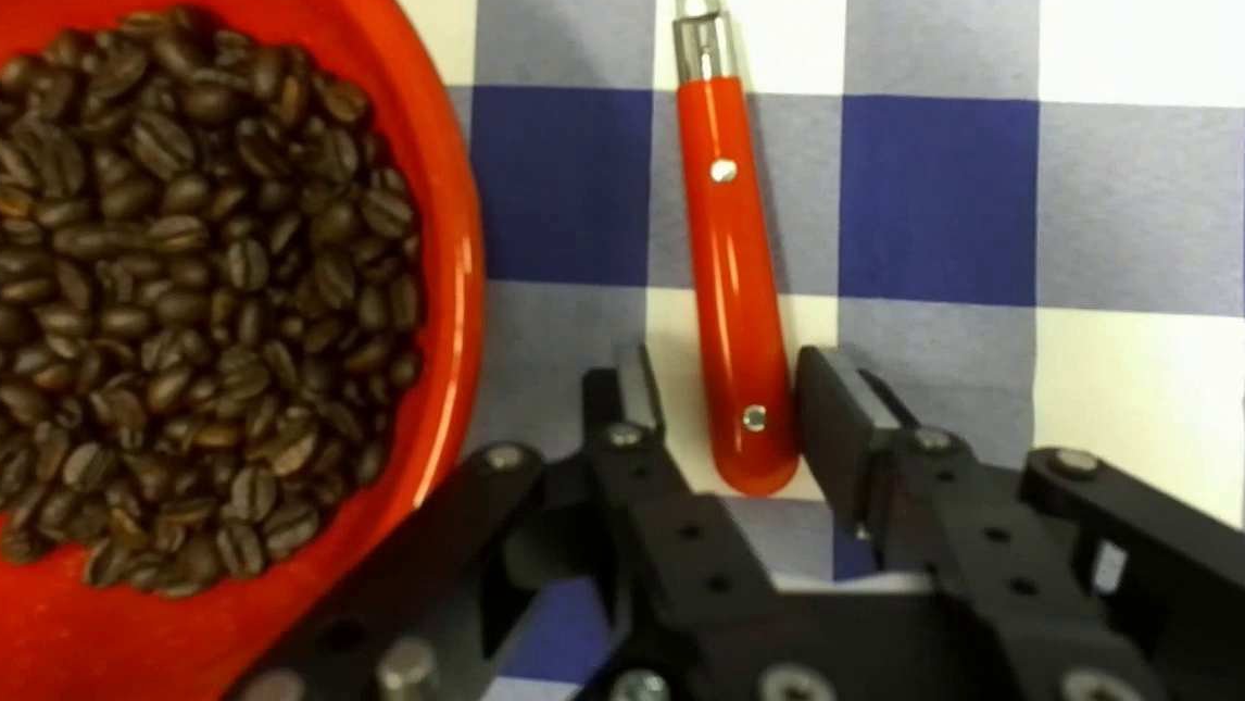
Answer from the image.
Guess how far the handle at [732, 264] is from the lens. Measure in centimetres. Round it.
approximately 16cm
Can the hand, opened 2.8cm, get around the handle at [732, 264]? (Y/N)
Y
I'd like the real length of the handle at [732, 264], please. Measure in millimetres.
approximately 85mm
